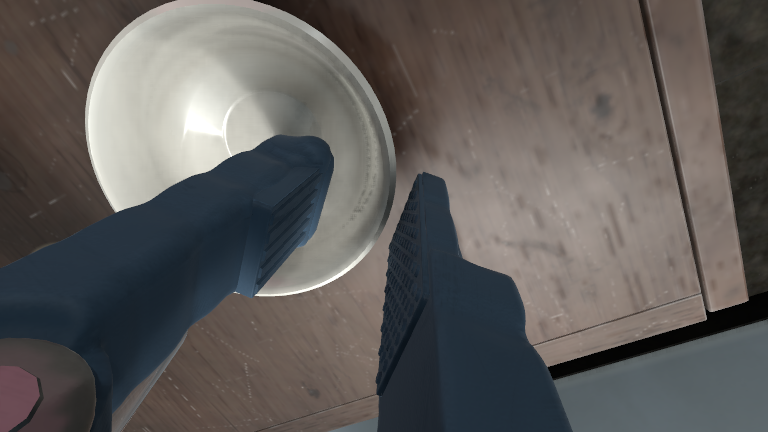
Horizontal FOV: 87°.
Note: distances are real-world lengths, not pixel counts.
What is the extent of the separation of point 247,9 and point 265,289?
0.094m

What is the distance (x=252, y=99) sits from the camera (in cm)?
15.6

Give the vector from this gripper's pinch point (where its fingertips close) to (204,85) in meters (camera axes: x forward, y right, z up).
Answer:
(0.005, -0.072, 0.046)

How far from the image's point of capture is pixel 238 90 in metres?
0.153

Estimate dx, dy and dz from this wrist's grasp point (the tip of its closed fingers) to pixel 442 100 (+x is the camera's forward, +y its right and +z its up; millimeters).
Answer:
(14, 17, 43)

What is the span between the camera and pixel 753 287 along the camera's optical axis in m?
1.134

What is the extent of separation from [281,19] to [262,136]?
0.198 feet

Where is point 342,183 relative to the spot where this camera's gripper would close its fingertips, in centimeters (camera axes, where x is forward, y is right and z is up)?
(1.8, -2.3, 1.1)

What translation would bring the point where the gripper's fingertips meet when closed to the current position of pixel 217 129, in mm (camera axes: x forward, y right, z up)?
(16, -72, 32)

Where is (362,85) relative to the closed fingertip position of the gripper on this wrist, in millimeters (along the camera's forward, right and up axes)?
(-28, -12, 35)

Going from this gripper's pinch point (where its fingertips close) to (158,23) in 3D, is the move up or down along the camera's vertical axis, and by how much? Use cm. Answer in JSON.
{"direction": "up", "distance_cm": 5.1}

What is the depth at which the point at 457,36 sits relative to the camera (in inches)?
5.84

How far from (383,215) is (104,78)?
93 mm

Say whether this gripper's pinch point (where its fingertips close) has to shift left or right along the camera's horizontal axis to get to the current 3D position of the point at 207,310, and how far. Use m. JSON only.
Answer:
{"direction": "left", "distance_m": 0.046}

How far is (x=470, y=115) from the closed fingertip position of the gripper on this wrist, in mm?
50

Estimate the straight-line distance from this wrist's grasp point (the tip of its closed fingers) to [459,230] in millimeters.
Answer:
49

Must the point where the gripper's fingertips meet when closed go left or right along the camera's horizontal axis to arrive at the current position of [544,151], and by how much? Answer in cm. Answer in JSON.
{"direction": "right", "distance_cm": 5.9}

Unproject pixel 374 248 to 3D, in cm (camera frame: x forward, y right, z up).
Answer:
(19.0, -0.4, -1.5)

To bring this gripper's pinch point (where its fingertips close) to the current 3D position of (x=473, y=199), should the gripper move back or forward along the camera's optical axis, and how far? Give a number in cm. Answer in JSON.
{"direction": "forward", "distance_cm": 3.2}

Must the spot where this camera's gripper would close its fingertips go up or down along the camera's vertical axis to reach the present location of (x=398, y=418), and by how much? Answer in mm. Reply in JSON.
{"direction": "down", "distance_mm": 39}
